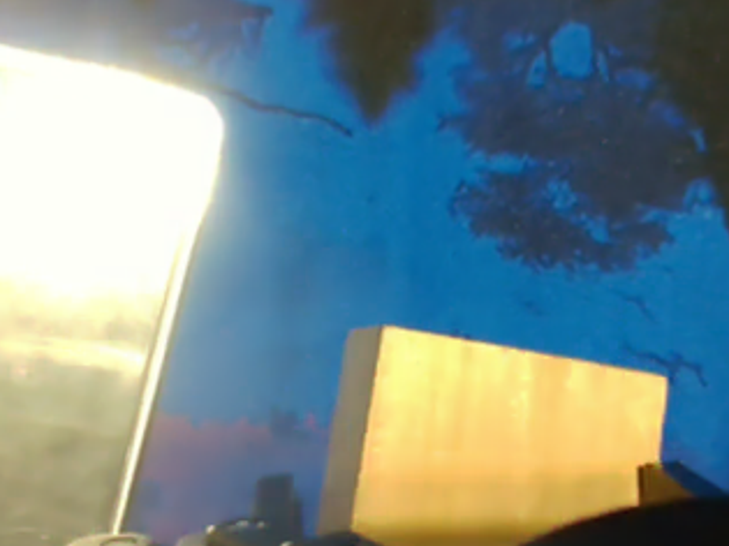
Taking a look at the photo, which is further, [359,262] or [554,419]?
[359,262]

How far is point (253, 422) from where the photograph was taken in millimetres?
258

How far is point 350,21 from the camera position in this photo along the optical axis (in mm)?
270

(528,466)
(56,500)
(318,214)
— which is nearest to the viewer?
(528,466)

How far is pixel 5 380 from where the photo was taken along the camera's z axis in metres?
0.241

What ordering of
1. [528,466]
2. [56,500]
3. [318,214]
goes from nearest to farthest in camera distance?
[528,466] < [56,500] < [318,214]

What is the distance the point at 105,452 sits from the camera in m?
0.243

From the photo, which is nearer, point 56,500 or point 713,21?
point 56,500

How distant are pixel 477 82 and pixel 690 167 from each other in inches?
2.36

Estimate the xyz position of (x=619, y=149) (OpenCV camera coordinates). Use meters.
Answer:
(0.066, -0.032, 0.278)

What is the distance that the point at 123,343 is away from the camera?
24.6 centimetres

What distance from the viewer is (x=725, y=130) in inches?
11.10

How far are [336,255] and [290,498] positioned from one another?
6.1 cm

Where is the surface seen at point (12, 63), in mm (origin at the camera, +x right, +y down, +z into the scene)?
(-86, -51, 250)

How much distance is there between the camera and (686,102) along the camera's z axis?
281 mm

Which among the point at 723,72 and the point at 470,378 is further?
the point at 723,72

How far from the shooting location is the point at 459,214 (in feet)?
0.885

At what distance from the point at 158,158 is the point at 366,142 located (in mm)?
54

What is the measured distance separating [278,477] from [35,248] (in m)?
0.081

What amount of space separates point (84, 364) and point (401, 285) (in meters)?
0.081

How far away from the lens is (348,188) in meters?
0.266

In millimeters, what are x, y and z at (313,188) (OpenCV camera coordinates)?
(-13, -22, 265)

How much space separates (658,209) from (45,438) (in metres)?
0.165
